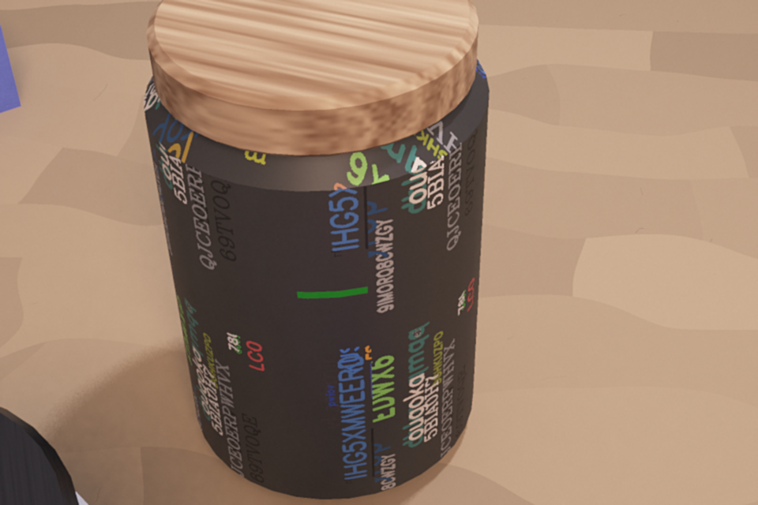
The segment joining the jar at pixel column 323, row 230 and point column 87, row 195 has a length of 200 millimetres.
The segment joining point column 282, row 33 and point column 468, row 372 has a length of 111 millimetres.
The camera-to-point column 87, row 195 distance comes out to 424 millimetres.
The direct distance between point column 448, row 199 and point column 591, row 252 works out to 146 millimetres.
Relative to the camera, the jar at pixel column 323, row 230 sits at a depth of 249 millimetres.
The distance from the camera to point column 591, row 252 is 395 millimetres.
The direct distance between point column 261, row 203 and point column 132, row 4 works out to 322 millimetres.
